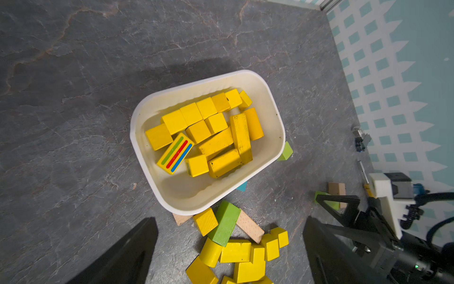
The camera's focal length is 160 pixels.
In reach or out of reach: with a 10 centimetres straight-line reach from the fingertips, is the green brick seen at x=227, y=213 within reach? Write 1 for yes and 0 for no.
0
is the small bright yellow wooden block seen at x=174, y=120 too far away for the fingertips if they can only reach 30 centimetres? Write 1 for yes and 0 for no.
0
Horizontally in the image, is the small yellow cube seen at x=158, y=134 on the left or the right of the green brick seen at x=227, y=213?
left
